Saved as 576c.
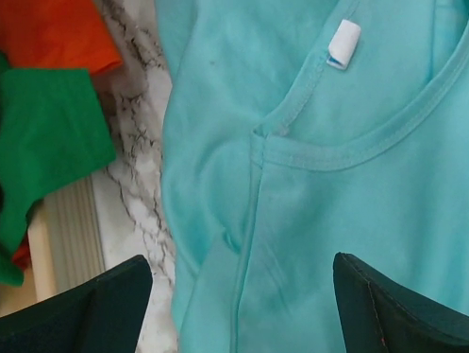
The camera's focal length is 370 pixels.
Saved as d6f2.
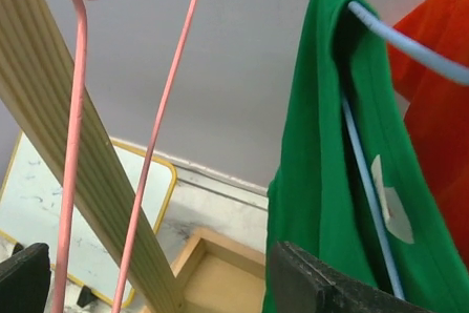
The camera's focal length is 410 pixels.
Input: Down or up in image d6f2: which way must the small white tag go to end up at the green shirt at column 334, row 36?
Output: up
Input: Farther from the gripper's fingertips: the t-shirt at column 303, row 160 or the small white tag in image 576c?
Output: small white tag
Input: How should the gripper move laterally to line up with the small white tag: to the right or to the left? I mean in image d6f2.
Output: right
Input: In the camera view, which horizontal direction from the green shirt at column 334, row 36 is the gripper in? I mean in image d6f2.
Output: left
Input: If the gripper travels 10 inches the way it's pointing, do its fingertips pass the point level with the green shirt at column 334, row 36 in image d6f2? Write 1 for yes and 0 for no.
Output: 1
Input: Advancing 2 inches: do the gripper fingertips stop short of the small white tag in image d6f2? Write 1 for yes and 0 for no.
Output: 0
